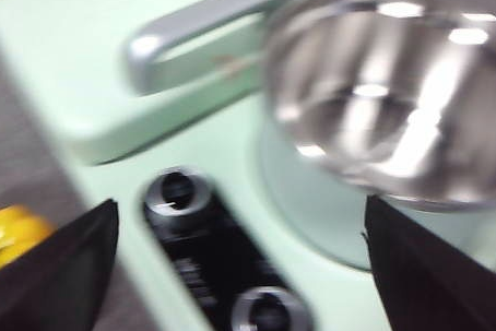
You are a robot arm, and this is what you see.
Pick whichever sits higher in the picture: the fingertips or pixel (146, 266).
The fingertips.
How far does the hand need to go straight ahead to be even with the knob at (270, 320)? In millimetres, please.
86 mm.
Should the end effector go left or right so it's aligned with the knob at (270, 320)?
Right.
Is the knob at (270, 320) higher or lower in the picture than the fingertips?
Lower.
